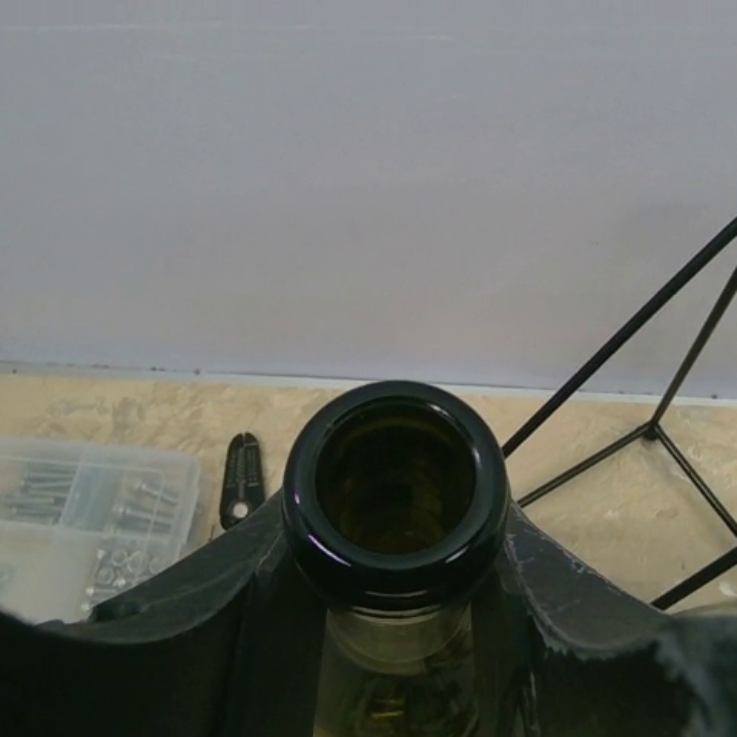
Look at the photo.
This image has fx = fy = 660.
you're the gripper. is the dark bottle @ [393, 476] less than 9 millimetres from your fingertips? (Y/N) N
